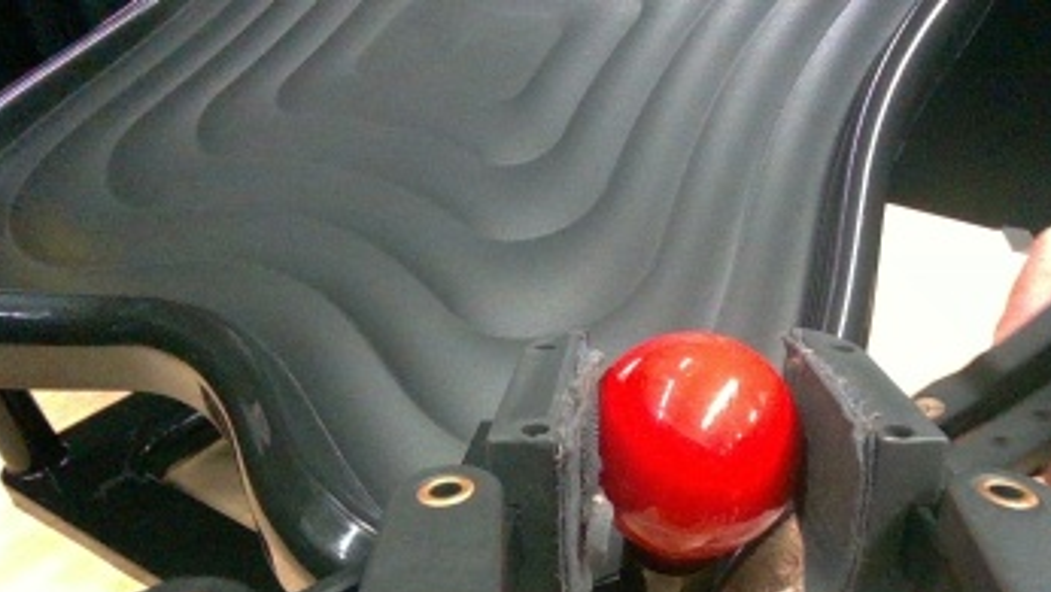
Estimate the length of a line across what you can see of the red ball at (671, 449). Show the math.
True size: about 2.9 cm
Edge pixels: (599, 449), (797, 449)
Size in pixels = 797 - 599 = 198 px
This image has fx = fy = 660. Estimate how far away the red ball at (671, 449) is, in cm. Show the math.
Distance = focal length * true size / size in pixels = 660 * 2.9 / 198 = 9.7 cm
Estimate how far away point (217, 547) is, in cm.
23.5
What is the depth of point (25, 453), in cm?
23.9
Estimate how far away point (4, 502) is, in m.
0.246
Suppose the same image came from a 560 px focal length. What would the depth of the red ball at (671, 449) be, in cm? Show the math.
Distance = focal length * true size / size in pixels = 560 * 2.9 / 198 = 8.2 cm
